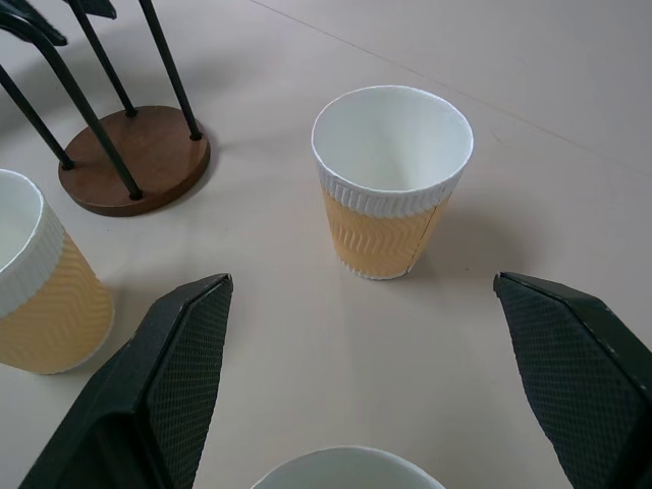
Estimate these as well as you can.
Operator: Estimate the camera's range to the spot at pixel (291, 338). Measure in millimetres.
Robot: It's 213 millimetres away.
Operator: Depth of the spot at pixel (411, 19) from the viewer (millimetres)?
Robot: Around 389 millimetres.
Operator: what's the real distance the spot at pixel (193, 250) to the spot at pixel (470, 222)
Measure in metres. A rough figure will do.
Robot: It comes to 0.17 metres.
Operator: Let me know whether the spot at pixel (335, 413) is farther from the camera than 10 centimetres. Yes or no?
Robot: Yes.
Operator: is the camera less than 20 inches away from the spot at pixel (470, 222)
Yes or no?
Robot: Yes.
